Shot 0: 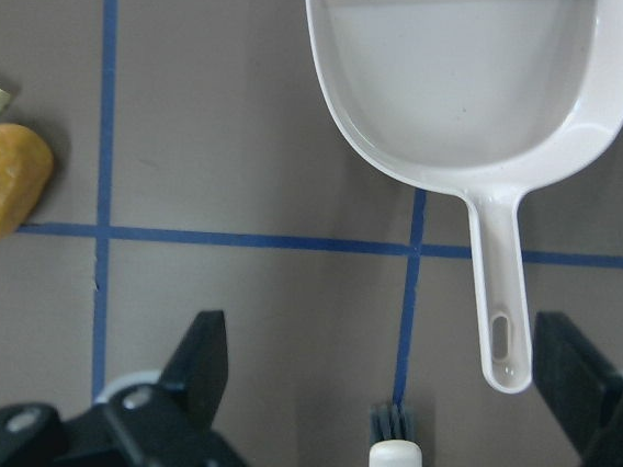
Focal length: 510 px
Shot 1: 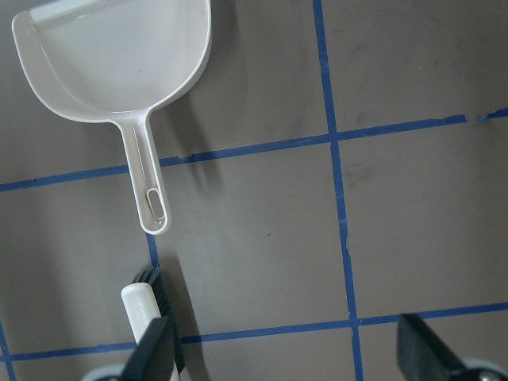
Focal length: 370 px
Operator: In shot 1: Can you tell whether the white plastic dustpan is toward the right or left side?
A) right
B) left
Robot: B)
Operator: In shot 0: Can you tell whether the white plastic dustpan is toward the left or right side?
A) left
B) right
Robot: B)
